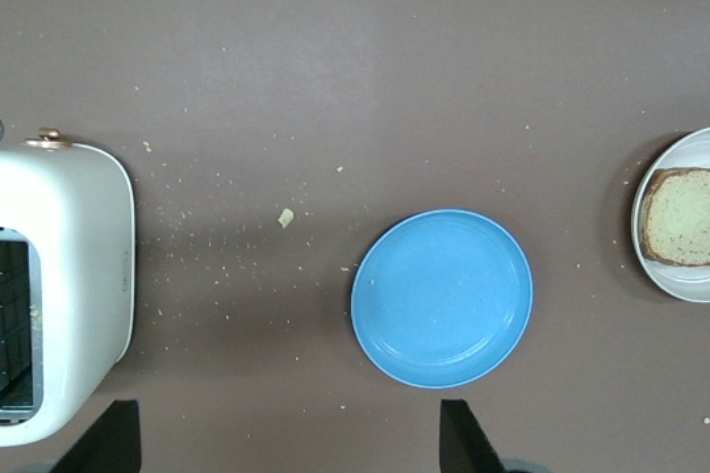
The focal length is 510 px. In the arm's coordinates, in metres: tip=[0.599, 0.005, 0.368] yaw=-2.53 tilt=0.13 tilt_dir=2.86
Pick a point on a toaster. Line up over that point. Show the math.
Toaster: at (40, 209)
Going straight down, the gripper lands at: (285, 212)
Offset right in the picture ≈ -0.171 m
Offset up in the picture ≈ 0.037 m
Picture right, in the arm's axes = (cos(yaw), sin(yaw)) = (cos(-2.53), sin(-2.53)) = (-0.819, -0.574)
Picture up, in the arm's axes = (-sin(yaw), cos(yaw)) = (0.574, -0.819)
Move = offset right × picture right + offset up × picture up = -0.171 × (-0.819, -0.574) + 0.037 × (0.574, -0.819) = (0.161, 0.068) m
New position = tip + move = (0.599, 0.005) + (0.161, 0.068) = (0.760, 0.073) m
Distance to move = √(0.161² + 0.068²) = 0.175 m
Lined up to begin with (within 0.02 m)? 0.175 ≥ 0.02, so no
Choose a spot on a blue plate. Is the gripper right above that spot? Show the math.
Blue plate: at (443, 284)
Going straight down, the gripper lands at: (285, 212)
Offset right in the picture ≈ 0.169 m
Offset up in the picture ≈ -0.084 m
Picture right, in the arm's axes = (cos(yaw), sin(yaw)) = (cos(-2.53), sin(-2.53)) = (-0.819, -0.574)
Picture up, in the arm's axes = (-sin(yaw), cos(yaw)) = (0.574, -0.819)
Move = offset right × picture right + offset up × picture up = 0.169 × (-0.819, -0.574) + (-0.084) × (0.574, -0.819) = (-0.187, -0.028) m
New position = tip + move = (0.599, 0.005) + (-0.187, -0.028) = (0.412, -0.023) m
Distance to move = √((-0.187)² + (-0.028)²) = 0.189 m
Lined up (within 0.02 m)? 0.189 ≥ 0.02, so no
